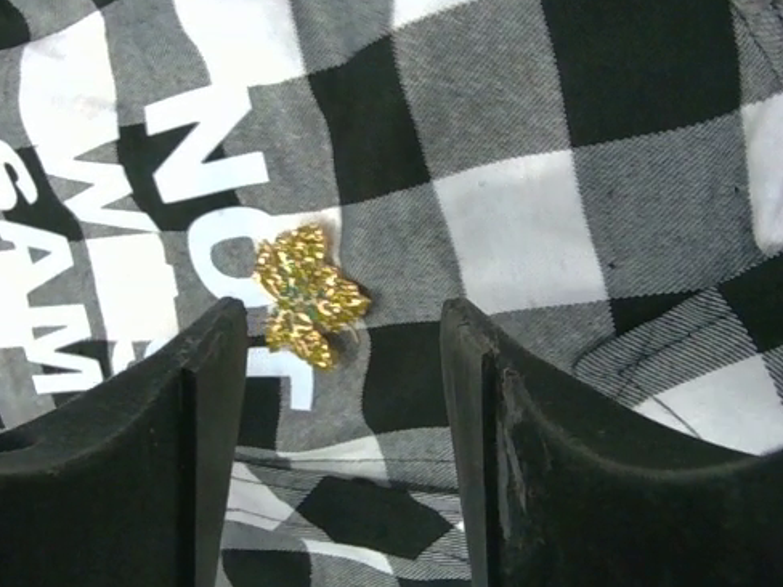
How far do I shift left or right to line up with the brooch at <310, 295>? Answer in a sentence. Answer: To be in line with the brooch at <310, 295>, the fingertips should slide 1.0 centimeters to the left.
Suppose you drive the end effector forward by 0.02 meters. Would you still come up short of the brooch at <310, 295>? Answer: yep
